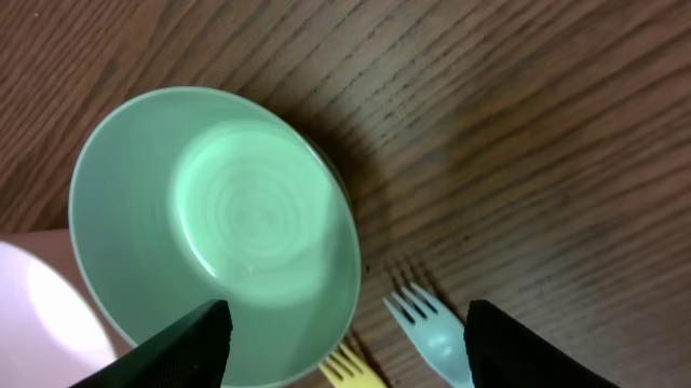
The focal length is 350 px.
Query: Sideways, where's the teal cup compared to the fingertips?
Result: 2.6 inches left
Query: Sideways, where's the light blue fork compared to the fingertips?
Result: 1.7 inches right
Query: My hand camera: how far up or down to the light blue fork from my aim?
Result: 2.1 inches down
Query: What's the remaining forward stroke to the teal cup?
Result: Approximately 3.3 inches
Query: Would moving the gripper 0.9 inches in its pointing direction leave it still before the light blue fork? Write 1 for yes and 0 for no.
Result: 1
